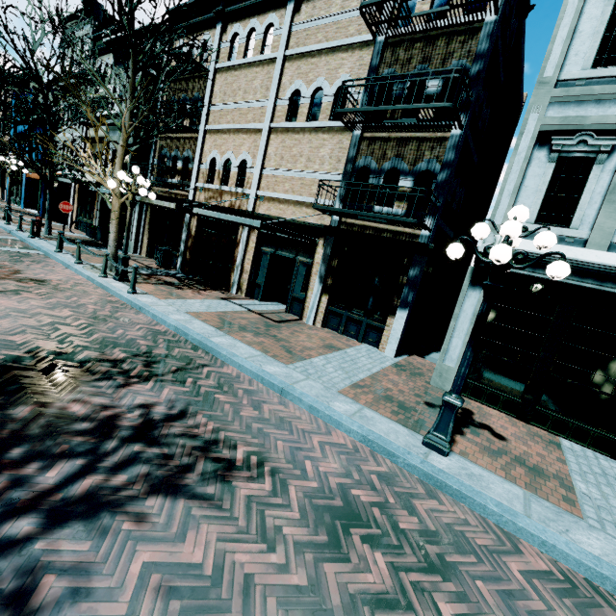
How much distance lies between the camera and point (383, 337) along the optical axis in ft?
31.0

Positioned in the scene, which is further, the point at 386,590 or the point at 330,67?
the point at 330,67

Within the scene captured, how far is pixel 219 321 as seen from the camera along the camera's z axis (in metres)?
8.54

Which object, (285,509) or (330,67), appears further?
(330,67)

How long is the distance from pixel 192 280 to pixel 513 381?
12130mm

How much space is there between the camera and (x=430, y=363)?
967cm

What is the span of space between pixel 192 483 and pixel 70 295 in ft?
24.1

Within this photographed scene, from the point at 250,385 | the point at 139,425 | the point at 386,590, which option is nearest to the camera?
the point at 386,590

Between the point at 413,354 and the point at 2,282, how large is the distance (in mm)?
12138

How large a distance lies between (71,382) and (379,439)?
14.8ft

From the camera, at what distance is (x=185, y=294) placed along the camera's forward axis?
35.3 feet

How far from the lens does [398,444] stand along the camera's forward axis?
4609 mm

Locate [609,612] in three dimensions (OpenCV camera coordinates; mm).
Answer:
(2849, 2876, 2908)

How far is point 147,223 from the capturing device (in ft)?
55.2

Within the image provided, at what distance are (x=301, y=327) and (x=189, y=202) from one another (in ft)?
29.0

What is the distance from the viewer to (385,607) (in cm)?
247

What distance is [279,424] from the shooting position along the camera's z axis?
15.1ft

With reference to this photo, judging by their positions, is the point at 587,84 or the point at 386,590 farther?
the point at 587,84

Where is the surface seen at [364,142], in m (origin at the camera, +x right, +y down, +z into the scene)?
(1.77, -5.20, 9.70)

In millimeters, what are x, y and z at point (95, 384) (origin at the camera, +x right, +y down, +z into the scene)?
(-3087, 1113, 4480)

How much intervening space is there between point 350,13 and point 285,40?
2.57 metres

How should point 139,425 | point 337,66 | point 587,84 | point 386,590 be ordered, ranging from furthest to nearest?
point 337,66 → point 587,84 → point 139,425 → point 386,590

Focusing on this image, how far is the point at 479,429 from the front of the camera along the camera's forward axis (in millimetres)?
5840
